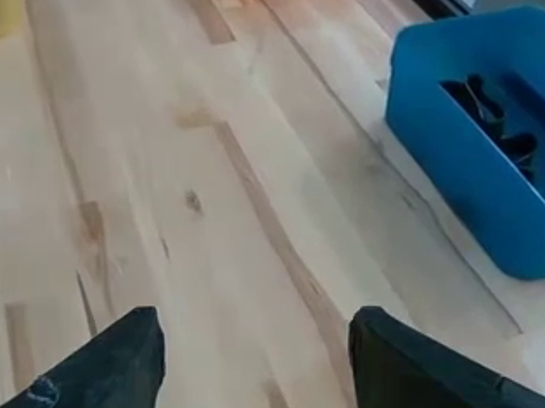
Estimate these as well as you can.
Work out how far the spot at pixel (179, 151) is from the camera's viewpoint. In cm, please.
39.9 centimetres

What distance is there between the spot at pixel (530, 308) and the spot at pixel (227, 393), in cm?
18.5 centimetres

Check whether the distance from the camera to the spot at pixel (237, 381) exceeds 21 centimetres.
yes

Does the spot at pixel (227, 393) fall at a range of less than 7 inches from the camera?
no

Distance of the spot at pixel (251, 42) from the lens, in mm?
494 millimetres

